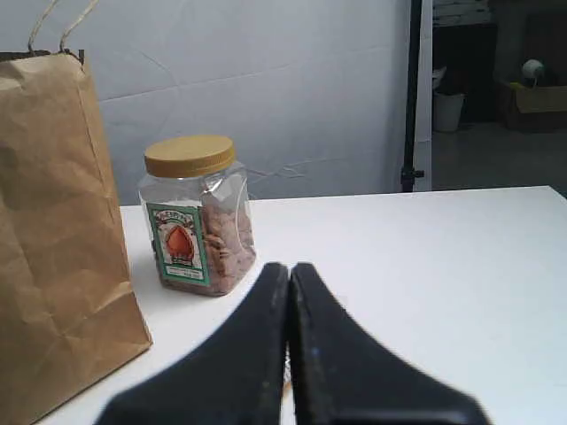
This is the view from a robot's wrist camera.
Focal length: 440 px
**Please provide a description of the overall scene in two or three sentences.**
A white table holds a brown bag with twisted handles on the left and, beside it, a clear jar with a tan-yellow lid and a label. A dark gripper extends into the view from the bottom edge. Behind the table is a pale grey partition, with a darker area containing a few items at the upper right.

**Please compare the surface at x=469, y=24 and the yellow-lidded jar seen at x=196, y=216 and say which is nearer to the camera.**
The closer one is the yellow-lidded jar seen at x=196, y=216.

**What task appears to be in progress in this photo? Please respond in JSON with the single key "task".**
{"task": "handling grocery items on a table, possibly packing or unpacking a bag"}

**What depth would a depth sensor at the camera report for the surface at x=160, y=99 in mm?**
Roughly 989 millimetres from the viewpoint.

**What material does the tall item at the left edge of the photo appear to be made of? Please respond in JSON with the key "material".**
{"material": "brown paper"}

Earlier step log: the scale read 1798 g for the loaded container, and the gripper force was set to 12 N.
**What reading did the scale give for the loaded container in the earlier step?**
The scale gave a reading of 1798 g for the loaded container.

